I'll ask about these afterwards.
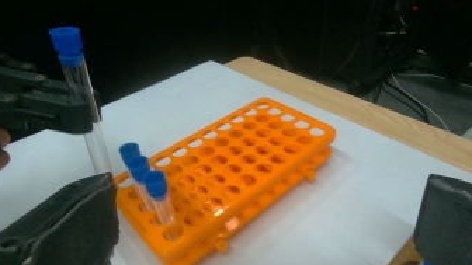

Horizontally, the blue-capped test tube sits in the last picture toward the left.
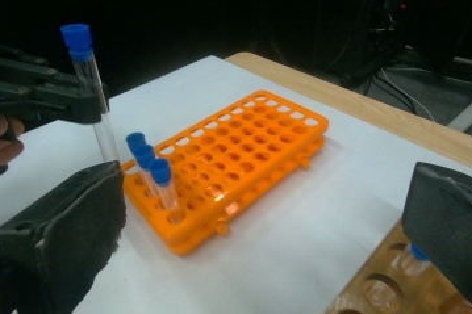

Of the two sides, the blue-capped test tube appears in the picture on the left.
